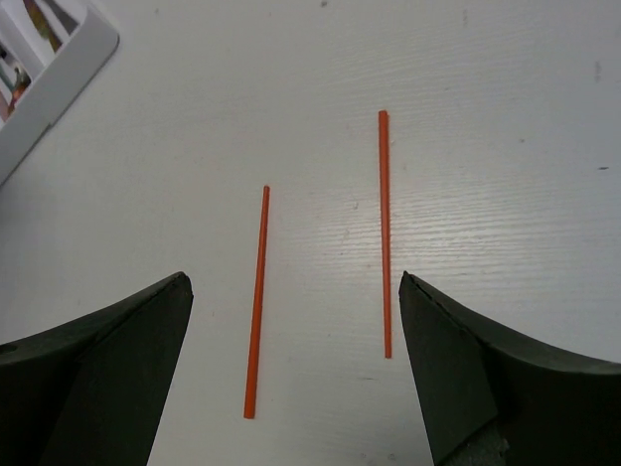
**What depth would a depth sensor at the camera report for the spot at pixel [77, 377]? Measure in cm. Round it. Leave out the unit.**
8

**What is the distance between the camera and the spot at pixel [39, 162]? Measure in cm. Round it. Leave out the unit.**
46

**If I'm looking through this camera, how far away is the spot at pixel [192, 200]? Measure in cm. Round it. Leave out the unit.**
37

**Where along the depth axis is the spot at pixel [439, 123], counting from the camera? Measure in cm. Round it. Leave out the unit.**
29

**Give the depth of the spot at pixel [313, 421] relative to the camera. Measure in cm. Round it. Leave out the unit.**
28

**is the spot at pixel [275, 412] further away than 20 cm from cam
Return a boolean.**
true

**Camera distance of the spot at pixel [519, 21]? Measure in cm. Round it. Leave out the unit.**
29

